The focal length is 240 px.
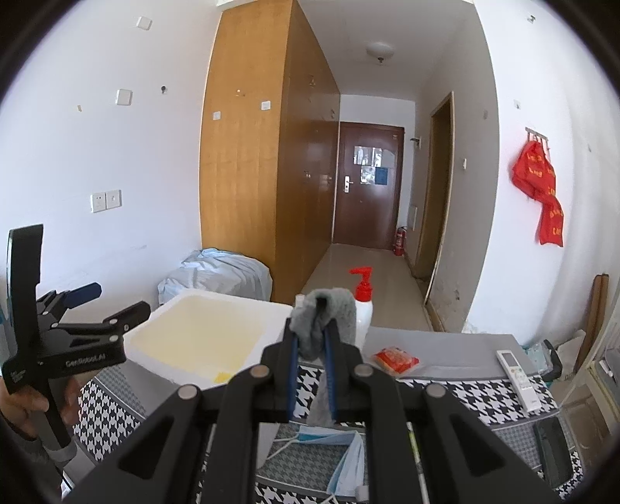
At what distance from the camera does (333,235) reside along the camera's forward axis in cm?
386.5

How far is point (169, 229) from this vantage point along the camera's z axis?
4.061ft

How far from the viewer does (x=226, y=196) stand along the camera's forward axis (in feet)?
4.658

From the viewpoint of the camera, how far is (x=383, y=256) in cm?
340.2

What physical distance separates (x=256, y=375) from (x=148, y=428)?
0.040 meters

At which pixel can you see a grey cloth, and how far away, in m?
(324, 322), 0.112 m

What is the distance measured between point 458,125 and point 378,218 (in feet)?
7.409

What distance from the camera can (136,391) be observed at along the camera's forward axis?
0.198 m

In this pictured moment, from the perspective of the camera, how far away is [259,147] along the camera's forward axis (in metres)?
1.267

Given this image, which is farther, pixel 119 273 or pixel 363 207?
pixel 363 207

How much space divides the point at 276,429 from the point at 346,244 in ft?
12.114

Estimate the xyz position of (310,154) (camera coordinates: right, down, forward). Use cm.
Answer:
(-0.3, -95.6, 192.4)

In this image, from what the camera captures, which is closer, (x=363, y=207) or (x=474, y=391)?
(x=474, y=391)

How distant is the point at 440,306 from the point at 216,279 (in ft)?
5.443

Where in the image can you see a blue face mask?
[350, 463]

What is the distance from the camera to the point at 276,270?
1543mm

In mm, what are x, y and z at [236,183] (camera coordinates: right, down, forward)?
(-458, -499, 1374)

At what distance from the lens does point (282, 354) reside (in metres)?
0.086

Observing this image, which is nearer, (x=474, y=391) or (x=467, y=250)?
(x=474, y=391)
